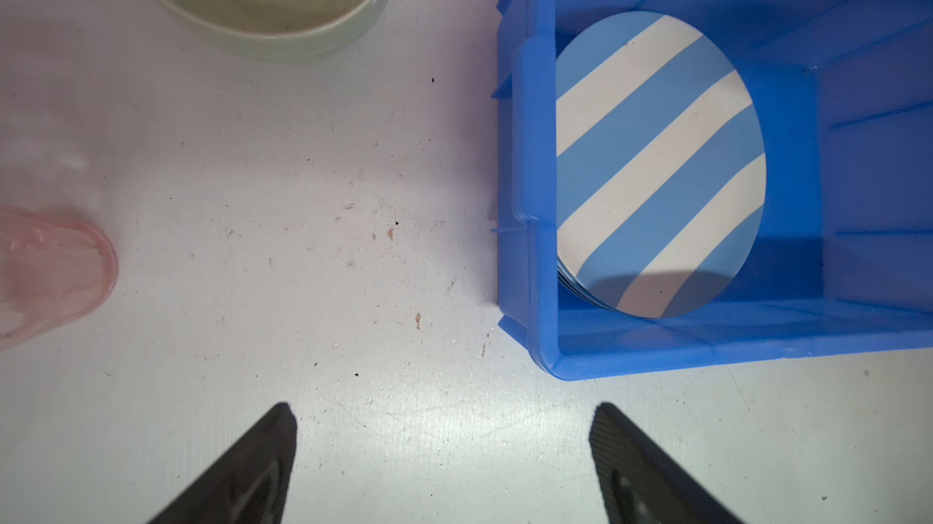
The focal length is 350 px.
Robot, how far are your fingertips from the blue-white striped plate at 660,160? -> The distance from the fingertips to the blue-white striped plate at 660,160 is 9.6in.
